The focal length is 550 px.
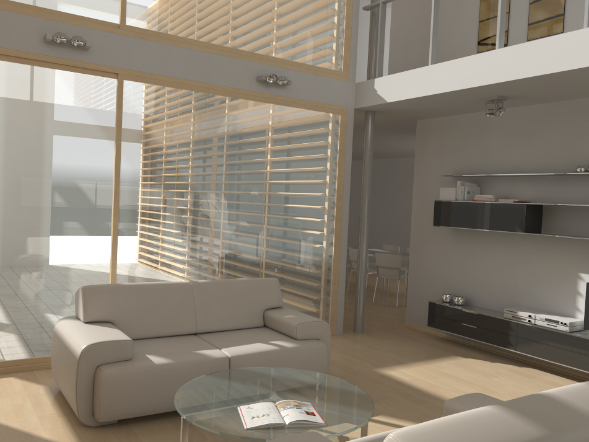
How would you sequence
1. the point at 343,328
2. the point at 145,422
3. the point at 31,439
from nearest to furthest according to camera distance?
the point at 31,439 < the point at 145,422 < the point at 343,328

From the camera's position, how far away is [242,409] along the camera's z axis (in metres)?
3.09

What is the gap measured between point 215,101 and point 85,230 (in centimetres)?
179

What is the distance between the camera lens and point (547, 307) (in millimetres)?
5619

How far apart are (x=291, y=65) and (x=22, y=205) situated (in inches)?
121

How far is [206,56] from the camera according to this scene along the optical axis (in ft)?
17.9

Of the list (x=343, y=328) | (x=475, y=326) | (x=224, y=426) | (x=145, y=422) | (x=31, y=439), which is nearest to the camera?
(x=224, y=426)

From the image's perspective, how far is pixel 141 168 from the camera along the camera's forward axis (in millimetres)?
5160

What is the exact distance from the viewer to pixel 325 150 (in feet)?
20.8

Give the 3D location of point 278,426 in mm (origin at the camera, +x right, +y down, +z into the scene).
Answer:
(-85, 1086, 2900)

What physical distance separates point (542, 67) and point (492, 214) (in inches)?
69.8

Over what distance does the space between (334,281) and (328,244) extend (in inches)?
18.0

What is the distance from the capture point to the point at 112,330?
396cm

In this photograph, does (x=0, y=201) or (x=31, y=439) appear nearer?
(x=31, y=439)

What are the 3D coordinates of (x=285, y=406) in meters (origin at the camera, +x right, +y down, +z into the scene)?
(-0.05, 1.05, 3.11)

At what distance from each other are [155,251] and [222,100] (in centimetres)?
165

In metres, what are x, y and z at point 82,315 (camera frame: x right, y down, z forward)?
(-1.60, 0.71, 4.12)

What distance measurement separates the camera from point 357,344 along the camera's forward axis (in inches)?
243

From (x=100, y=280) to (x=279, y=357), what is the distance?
191cm

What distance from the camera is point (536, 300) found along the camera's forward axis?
5.72 metres

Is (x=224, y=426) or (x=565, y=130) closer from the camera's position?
(x=224, y=426)

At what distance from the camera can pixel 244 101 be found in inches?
225

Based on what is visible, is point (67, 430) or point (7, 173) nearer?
point (67, 430)
